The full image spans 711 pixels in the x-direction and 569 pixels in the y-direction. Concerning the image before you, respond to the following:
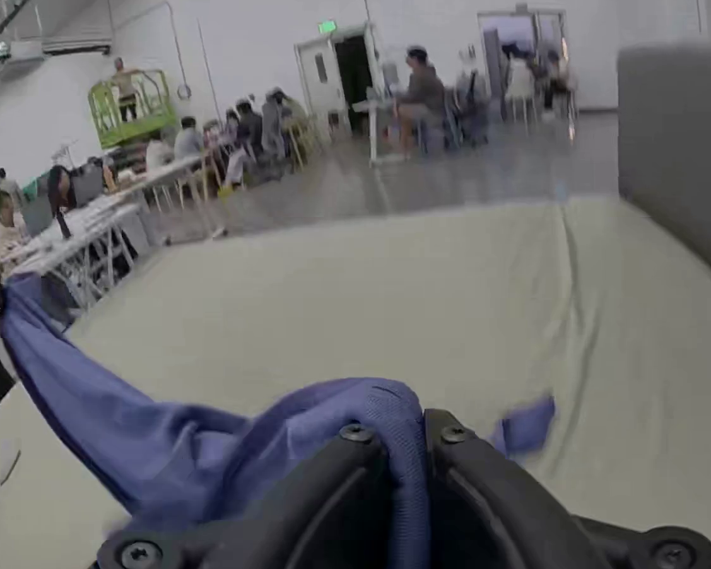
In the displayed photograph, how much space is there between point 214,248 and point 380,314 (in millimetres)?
898

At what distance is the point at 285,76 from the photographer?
6.078 m

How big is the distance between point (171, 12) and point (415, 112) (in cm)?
630.9

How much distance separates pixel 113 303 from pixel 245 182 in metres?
3.924

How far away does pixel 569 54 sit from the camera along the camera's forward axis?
4869 mm

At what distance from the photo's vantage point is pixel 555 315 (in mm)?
611

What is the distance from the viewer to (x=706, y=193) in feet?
1.681

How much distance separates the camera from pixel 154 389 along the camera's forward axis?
70.3 cm

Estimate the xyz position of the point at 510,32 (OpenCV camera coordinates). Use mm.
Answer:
(2668, -4528, 4935)

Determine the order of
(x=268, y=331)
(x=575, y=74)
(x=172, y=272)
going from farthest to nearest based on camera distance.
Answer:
(x=575, y=74) > (x=172, y=272) > (x=268, y=331)

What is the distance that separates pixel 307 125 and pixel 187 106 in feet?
11.102

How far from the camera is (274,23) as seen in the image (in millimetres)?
5525

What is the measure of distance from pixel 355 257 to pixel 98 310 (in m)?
0.991

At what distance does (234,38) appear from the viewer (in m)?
5.764

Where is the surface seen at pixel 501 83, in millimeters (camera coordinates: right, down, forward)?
(2602, -3677, 5476)

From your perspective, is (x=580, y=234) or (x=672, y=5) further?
(x=672, y=5)

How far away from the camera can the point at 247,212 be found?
11.995ft

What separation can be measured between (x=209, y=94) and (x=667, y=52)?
25.647 ft

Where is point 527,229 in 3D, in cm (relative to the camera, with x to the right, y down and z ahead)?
(48.8, -15.2, 93.1)

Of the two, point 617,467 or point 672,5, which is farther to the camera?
point 672,5

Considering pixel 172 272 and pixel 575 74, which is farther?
pixel 575 74

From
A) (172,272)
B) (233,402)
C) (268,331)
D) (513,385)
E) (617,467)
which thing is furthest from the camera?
(172,272)

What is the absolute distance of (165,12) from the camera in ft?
18.094
